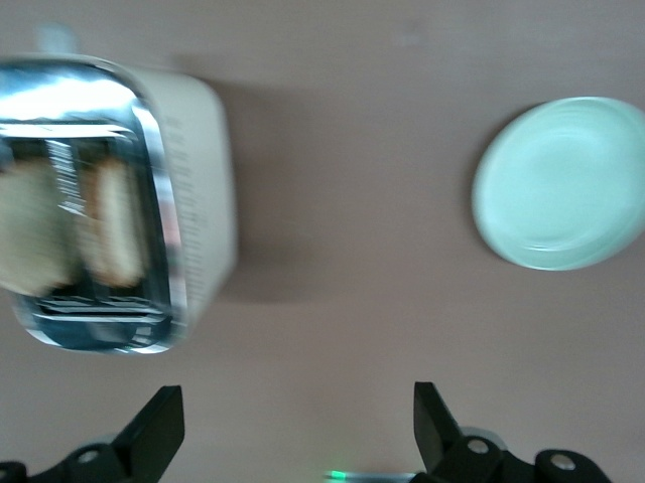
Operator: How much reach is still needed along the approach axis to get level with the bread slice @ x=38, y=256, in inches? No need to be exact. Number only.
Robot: 6
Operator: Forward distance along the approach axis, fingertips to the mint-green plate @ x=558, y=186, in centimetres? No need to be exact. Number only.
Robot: 31
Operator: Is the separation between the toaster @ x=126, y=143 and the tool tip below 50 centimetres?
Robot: yes
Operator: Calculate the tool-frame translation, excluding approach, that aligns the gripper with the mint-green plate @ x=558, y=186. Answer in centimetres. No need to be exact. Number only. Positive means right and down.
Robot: [29, -11]
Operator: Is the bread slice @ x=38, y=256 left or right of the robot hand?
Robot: left
